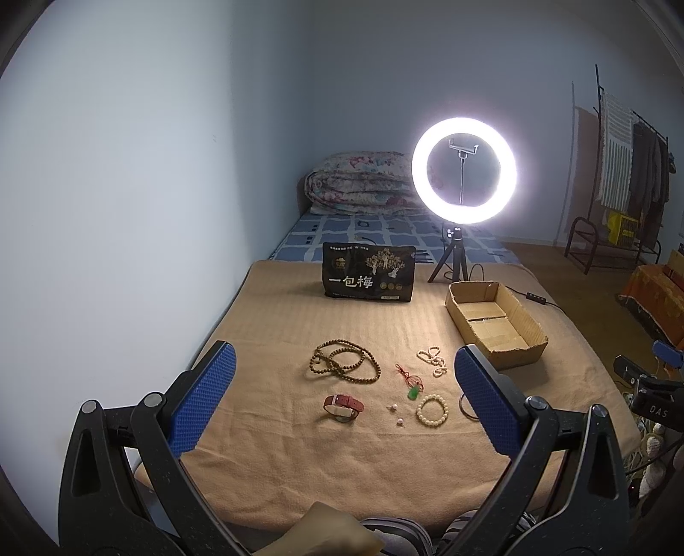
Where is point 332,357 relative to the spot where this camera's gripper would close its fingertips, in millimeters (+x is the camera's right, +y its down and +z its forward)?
(-21, 140, 378)

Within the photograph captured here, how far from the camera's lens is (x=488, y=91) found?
4.379ft

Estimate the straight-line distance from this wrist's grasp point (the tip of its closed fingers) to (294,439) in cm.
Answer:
32.6

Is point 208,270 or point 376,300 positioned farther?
point 376,300

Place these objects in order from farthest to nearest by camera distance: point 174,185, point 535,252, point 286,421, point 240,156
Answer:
1. point 535,252
2. point 240,156
3. point 174,185
4. point 286,421

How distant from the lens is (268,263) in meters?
0.839

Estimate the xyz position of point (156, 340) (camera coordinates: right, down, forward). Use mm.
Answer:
(-340, 127, 379)

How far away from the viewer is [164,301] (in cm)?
41.0

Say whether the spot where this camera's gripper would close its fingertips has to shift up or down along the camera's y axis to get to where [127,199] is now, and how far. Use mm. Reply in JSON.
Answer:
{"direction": "up", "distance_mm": 146}

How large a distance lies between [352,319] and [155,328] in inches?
16.99

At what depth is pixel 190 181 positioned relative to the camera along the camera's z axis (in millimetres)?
472

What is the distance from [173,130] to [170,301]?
0.336m

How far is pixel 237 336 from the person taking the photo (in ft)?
1.805

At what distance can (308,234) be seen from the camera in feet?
3.800

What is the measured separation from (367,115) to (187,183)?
1409 mm

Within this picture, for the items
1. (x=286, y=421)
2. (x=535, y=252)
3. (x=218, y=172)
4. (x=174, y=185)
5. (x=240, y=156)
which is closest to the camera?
(x=286, y=421)

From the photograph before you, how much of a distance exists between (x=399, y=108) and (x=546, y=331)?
1551 millimetres

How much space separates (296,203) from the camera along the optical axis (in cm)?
130.9

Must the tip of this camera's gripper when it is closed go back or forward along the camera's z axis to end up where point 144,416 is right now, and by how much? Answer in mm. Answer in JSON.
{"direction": "back", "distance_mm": 77}

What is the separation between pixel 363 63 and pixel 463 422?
6.142 ft

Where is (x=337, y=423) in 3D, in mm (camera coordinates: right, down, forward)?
(-8, 249, 376)

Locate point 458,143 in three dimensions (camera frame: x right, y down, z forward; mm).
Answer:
(268, -295, 516)

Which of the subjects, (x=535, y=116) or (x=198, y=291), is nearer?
(x=198, y=291)

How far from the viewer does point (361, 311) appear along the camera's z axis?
0.644 meters

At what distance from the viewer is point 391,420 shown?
1.239 ft

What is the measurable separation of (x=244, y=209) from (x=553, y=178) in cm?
227.5

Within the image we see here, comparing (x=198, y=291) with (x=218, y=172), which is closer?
(x=198, y=291)
